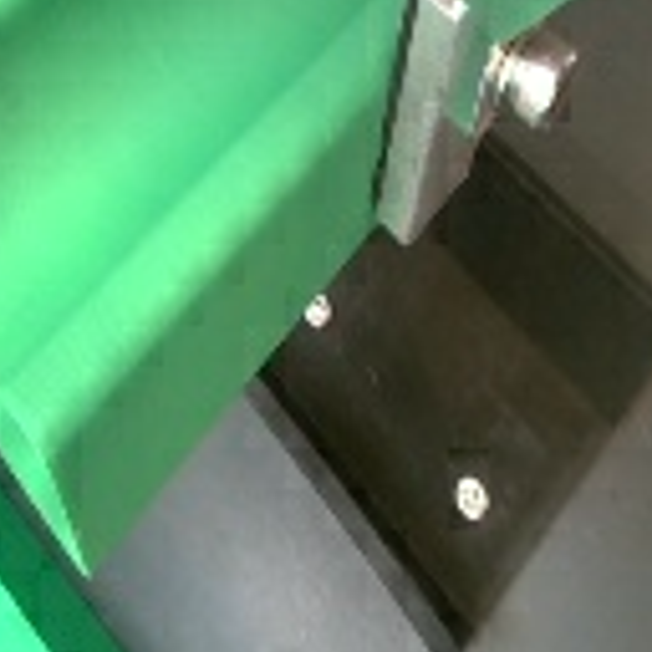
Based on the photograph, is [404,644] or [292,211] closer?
[292,211]

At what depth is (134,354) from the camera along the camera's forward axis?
0.335ft

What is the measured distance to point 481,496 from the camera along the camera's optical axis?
288mm

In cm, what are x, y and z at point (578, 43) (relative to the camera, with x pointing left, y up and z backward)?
(-9.7, 8.3, -31.7)

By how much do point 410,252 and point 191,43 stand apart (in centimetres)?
17.8

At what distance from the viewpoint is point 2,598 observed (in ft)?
0.91

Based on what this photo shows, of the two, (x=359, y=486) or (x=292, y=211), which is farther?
(x=359, y=486)

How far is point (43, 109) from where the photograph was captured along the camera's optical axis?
0.418 ft

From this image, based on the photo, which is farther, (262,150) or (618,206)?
(618,206)

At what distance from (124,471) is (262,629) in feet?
0.68

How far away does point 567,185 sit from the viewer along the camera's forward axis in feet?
1.02

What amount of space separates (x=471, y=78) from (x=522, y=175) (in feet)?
0.55

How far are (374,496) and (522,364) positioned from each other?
0.06m

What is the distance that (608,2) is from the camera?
317 mm

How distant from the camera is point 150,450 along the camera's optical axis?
0.386 ft

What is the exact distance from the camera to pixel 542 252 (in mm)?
280

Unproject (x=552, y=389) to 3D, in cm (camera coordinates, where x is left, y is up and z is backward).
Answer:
(-7.8, -1.6, -29.3)

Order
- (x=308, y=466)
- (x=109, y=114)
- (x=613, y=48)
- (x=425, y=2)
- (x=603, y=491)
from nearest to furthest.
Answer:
(x=425, y=2) → (x=109, y=114) → (x=308, y=466) → (x=603, y=491) → (x=613, y=48)

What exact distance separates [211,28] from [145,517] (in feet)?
0.70

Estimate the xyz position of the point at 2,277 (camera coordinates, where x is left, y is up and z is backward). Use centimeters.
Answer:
(5.1, 0.6, -12.0)

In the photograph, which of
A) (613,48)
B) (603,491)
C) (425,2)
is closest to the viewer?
(425,2)

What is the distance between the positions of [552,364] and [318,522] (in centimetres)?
9.6

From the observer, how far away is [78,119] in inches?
5.15
